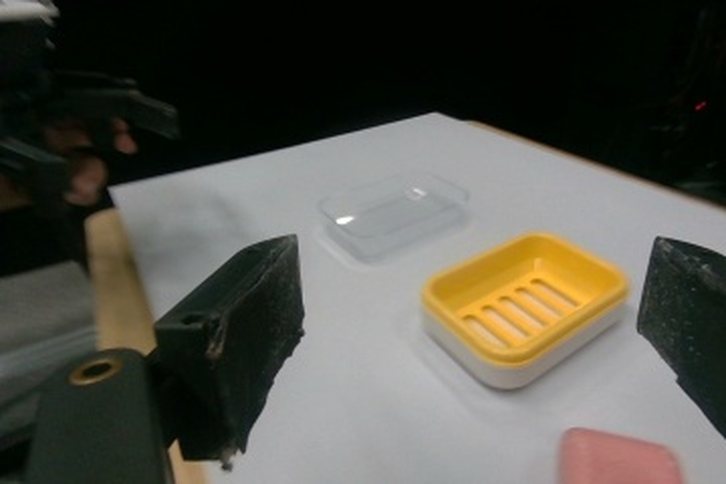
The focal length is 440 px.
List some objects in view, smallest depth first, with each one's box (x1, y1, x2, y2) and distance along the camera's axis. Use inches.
1. yellow soap dish: [421, 232, 629, 389]; 12.4 in
2. clear plastic tray: [319, 171, 468, 262]; 17.9 in

